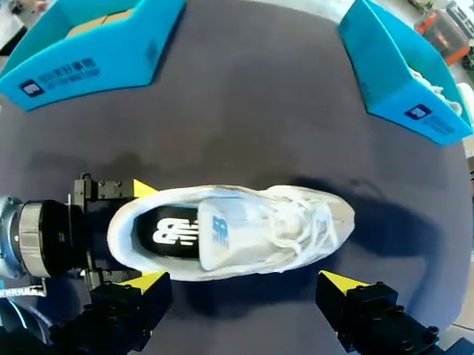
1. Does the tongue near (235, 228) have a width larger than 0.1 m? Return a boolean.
False
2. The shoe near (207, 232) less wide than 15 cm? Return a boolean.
True
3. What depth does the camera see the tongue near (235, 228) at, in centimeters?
17.1 cm
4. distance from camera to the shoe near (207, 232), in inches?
6.4 in
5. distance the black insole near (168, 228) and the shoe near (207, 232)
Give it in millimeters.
67 mm
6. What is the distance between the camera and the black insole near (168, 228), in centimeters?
20.6 cm
